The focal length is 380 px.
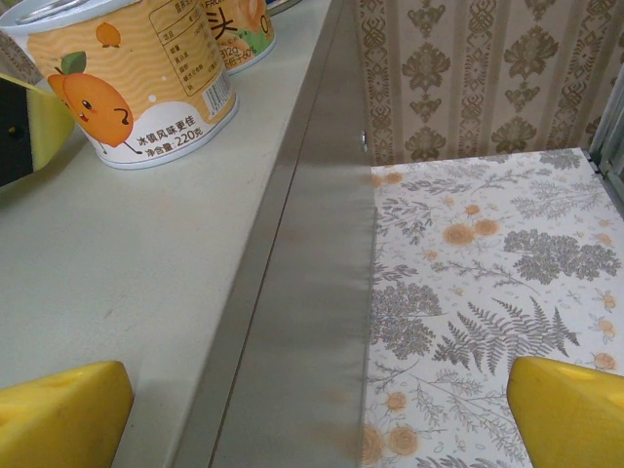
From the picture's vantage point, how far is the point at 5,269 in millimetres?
140

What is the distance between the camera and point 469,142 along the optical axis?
64.3 centimetres

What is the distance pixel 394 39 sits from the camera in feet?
1.741

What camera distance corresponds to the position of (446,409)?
15.63 inches

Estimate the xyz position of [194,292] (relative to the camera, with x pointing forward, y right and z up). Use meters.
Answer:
(0.114, -0.036, -0.018)

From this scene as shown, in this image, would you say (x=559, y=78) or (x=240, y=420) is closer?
(x=240, y=420)

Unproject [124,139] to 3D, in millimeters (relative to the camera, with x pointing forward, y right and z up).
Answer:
(156, -79, 39)

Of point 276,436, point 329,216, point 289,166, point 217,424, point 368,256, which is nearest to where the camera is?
point 217,424

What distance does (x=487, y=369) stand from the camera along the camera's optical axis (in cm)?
41.5

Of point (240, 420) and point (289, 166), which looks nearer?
point (240, 420)

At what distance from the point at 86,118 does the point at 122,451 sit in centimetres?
12.6

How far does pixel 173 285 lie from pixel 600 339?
0.473 m

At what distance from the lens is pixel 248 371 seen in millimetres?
124

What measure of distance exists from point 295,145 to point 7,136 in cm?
12.0

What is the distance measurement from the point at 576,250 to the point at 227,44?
497mm

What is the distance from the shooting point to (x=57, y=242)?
14.5 centimetres

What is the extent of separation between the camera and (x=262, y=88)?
194mm

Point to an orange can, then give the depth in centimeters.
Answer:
[137, 79], 14.0 centimeters
